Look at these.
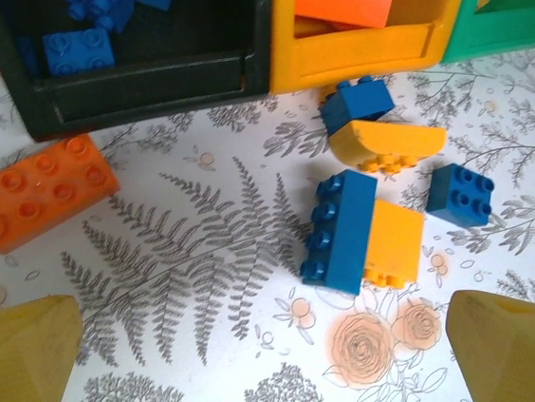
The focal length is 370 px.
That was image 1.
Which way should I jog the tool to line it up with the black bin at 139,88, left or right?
Left.
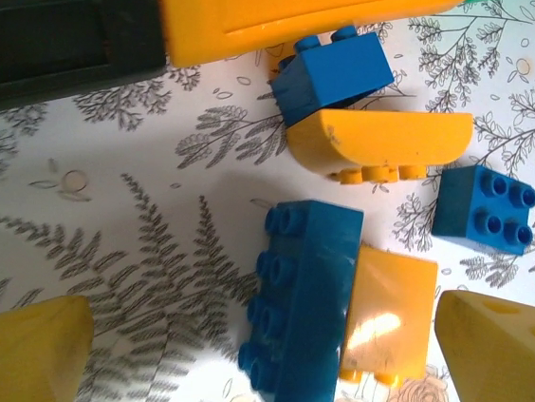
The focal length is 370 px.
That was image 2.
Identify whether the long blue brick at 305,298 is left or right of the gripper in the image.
Right.
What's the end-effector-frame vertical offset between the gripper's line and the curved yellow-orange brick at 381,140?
Up by 2.8 centimeters.
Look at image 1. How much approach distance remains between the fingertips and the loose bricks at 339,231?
Approximately 9.0 centimeters.
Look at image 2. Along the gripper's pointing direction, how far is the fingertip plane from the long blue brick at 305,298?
Approximately 1.4 centimeters.
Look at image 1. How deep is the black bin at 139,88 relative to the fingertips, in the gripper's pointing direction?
Approximately 10.6 centimeters.
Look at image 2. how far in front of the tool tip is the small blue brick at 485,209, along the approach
Approximately 6.0 centimeters.
